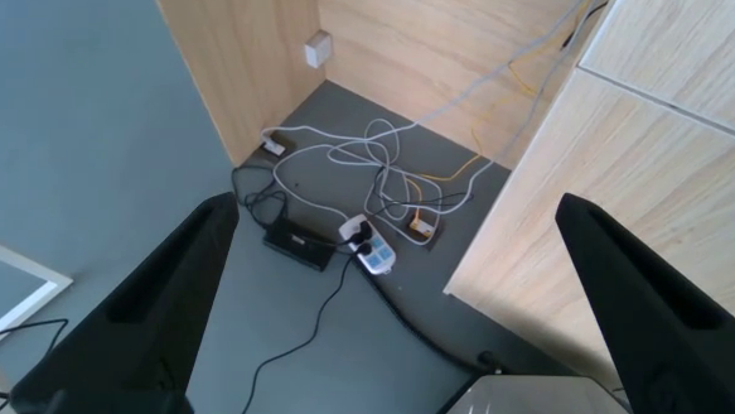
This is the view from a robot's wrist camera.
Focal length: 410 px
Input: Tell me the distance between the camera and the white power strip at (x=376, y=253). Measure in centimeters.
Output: 107.4 cm
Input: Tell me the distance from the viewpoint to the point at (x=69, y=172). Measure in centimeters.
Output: 119.7 cm
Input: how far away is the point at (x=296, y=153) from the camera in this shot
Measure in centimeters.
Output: 122.9 cm
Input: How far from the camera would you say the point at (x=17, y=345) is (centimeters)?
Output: 95.4 cm
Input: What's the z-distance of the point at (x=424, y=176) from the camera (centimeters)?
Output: 119.3 cm
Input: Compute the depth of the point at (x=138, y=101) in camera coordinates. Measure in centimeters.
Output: 133.8 cm
